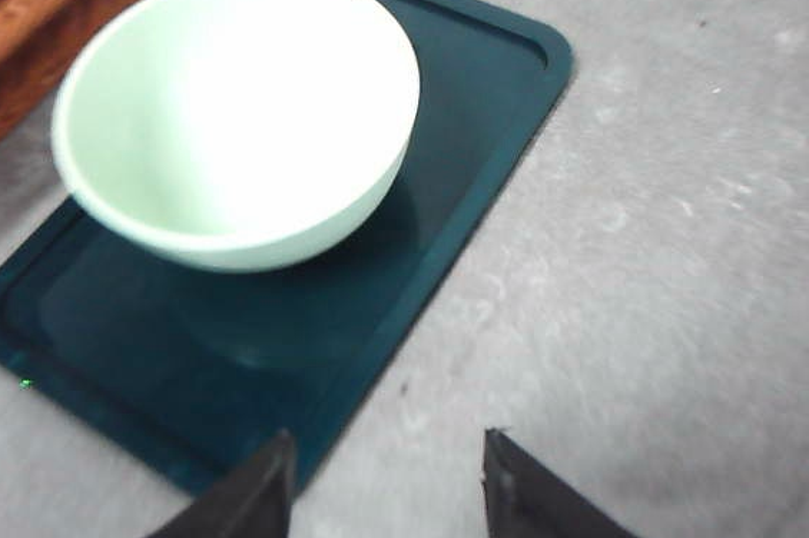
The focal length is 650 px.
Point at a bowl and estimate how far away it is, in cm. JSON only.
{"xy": [232, 120], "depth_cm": 28.7}
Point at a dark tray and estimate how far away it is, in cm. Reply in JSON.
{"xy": [188, 364], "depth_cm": 25.6}
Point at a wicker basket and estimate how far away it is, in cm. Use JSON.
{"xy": [16, 40], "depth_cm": 26.6}
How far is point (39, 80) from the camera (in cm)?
30.8
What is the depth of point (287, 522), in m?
0.12
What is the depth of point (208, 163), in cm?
28.3
